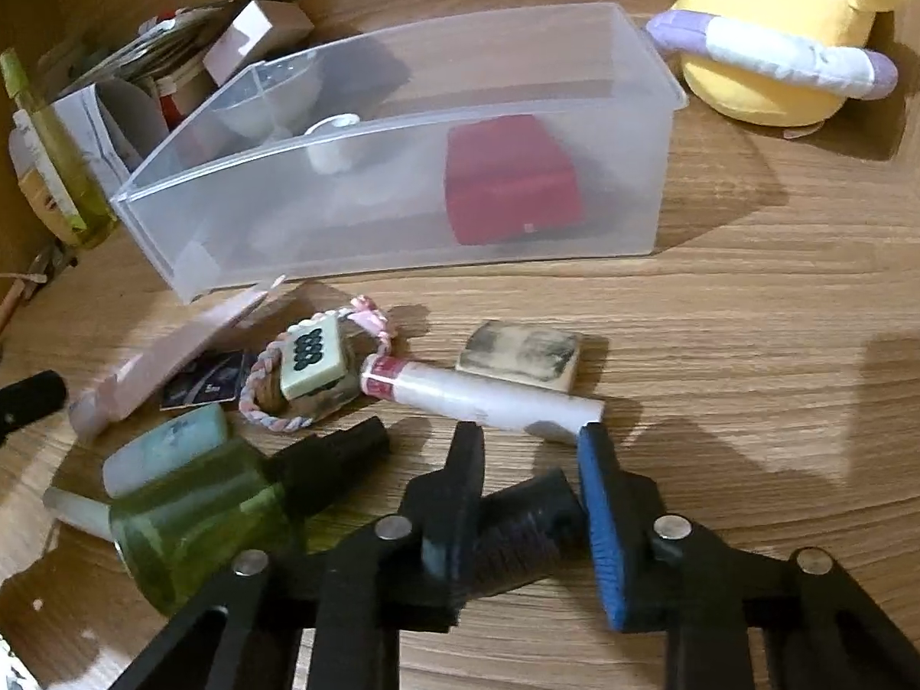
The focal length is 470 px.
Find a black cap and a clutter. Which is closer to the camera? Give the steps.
Black cap: pixel (320, 468), depth: about 12.9 cm
Clutter: pixel (506, 350), depth: about 16.0 cm
Depths: 12.9 < 16.0
Closer: black cap
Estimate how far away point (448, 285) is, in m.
0.20
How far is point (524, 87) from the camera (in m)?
0.28
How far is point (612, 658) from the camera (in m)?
0.10
